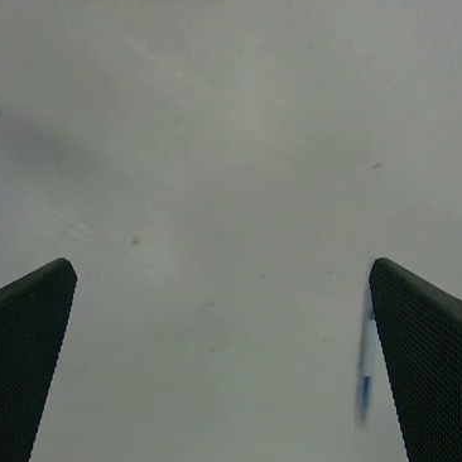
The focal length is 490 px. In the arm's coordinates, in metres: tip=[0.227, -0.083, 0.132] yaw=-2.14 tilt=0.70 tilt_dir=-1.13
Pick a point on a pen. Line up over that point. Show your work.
Pen: at (367, 367)
Where the gripper would land: (121, 200)
Gap right in the image ≈ 0.184 m
Gap up in the image ≈ -0.152 m
Image right, in the arm's axes = (cos(yaw), sin(yaw)) = (cos(-2.14), sin(-2.14)) = (-0.539, -0.842)
Image up, in the arm's axes = (-sin(yaw), cos(yaw)) = (0.842, -0.539)
Move = gap right × image right + gap up × image up = 0.184 × (-0.539, -0.842) + (-0.152) × (0.842, -0.539) = (-0.227, -0.073) m
New position = tip + move = (0.227, -0.083) + (-0.227, -0.073) = (0.000, -0.156) m
Distance to move = √((-0.227)² + (-0.073)²) = 0.238 m
Lined up before moving (within 0.02 m)? 0.238 ≥ 0.02, so no
